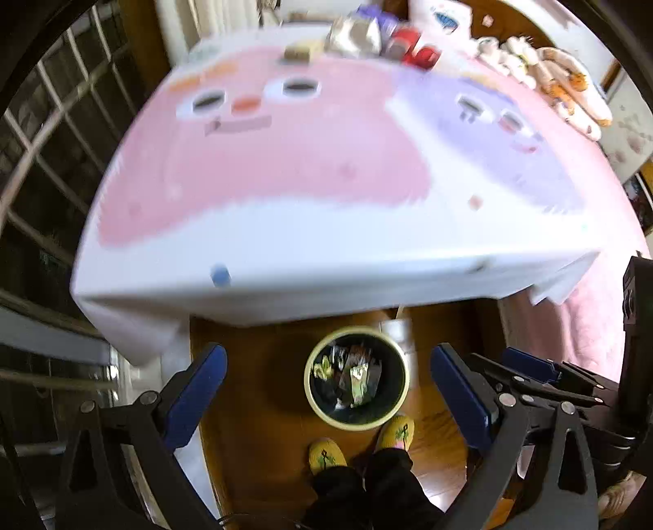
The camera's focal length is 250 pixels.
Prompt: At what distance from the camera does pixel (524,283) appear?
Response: 0.267 m

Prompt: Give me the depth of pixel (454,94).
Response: 0.270 m

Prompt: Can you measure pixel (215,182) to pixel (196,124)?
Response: 0.106 m

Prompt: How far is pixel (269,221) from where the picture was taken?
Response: 0.170 m

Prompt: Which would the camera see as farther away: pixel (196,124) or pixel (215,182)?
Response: pixel (196,124)

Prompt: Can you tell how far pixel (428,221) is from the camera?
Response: 0.179 m

